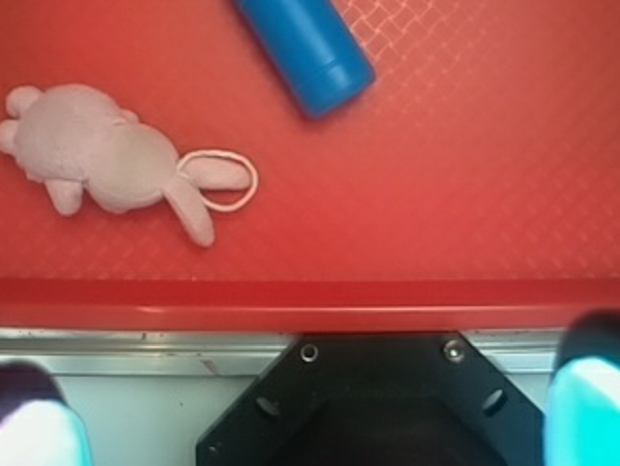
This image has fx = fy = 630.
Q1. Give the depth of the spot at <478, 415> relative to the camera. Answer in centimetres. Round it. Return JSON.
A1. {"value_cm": 26}

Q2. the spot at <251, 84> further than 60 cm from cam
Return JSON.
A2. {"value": false}

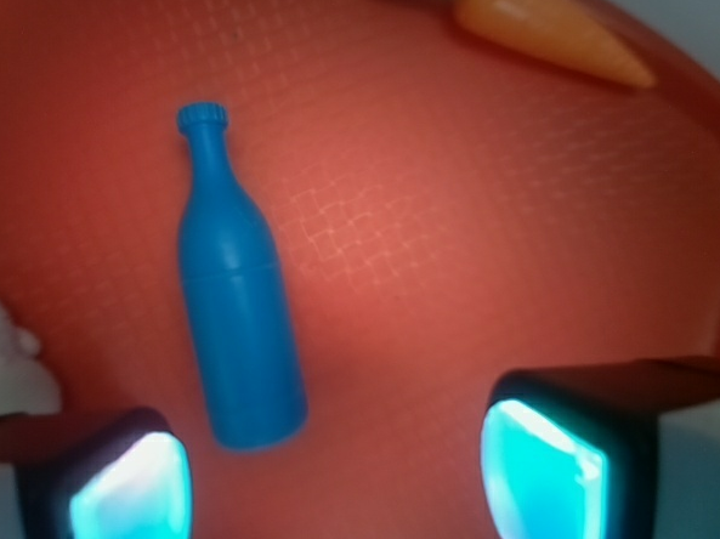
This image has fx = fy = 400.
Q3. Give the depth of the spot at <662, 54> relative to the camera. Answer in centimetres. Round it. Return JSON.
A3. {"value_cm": 17}

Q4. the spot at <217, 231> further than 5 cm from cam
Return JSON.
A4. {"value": true}

